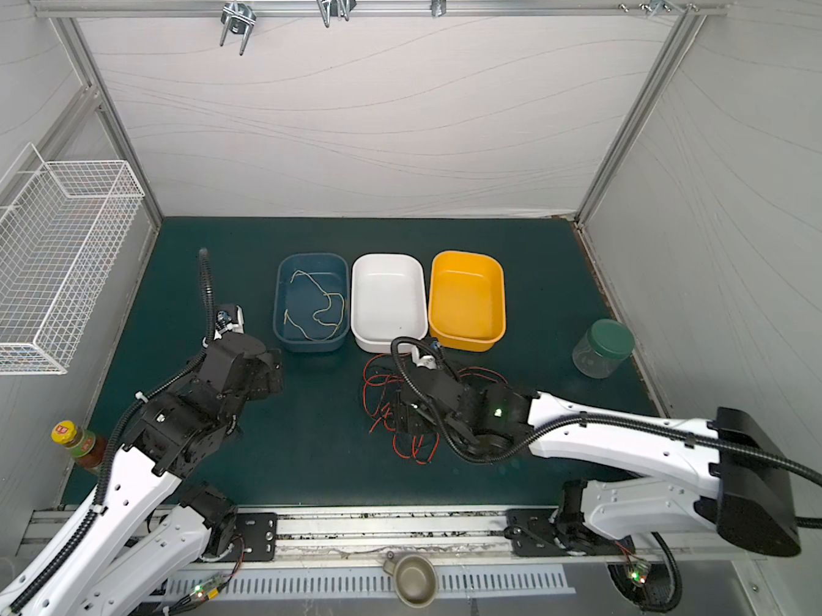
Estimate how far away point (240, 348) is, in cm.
54.3
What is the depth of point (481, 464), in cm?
55.1
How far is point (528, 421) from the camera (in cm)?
53.0
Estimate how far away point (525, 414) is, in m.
0.541
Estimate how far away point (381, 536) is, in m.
0.763
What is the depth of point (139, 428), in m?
0.482
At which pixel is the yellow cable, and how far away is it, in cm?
(328, 294), 106.6 cm
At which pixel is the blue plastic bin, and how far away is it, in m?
(311, 298), 1.066 m
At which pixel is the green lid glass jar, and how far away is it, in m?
(595, 355), 0.882 m
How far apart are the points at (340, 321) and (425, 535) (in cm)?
44.1
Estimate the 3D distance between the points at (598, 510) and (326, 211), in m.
0.909
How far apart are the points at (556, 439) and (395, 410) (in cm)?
20.0
